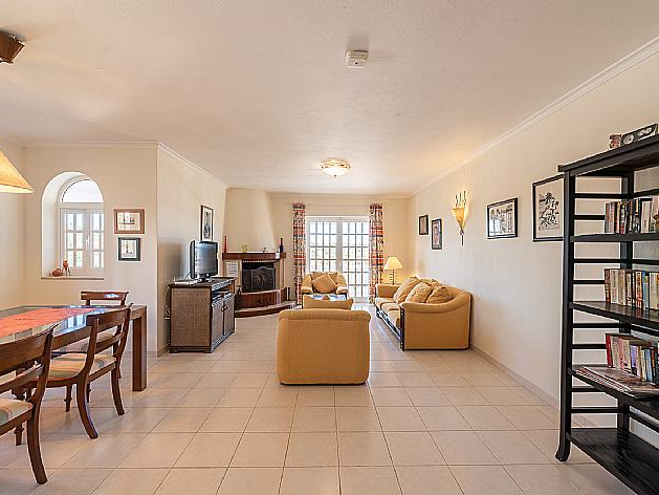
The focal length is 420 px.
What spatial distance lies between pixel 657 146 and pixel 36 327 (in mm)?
3949

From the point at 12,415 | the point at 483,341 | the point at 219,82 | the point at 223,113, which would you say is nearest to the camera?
the point at 12,415

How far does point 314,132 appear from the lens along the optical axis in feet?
15.4

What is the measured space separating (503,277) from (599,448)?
2.45 meters

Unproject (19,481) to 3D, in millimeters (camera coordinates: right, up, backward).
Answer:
(-1862, -1406, -2546)

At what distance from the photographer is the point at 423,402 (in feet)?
12.7

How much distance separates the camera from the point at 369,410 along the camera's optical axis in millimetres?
3702

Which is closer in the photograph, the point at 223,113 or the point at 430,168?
the point at 223,113

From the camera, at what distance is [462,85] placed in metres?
3.30

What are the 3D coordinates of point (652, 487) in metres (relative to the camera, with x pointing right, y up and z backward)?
(1.63, -1.21, -2.13)

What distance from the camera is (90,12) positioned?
2.32 meters

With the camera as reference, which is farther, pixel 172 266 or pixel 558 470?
pixel 172 266

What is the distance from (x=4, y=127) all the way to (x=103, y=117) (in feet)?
4.42

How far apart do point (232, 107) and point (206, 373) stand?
2.88m

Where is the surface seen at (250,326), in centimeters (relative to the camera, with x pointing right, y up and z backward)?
(-141, -142, -759)

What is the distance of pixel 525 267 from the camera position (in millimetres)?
4254

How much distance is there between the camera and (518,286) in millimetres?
4426

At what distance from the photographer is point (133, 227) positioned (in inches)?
210

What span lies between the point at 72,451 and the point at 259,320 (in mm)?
5298

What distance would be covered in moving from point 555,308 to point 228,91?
3340 mm

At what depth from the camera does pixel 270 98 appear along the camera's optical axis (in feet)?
11.9

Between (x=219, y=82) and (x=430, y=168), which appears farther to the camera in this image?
(x=430, y=168)

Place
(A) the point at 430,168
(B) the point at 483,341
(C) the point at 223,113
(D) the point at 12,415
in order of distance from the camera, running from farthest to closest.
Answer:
1. (A) the point at 430,168
2. (B) the point at 483,341
3. (C) the point at 223,113
4. (D) the point at 12,415
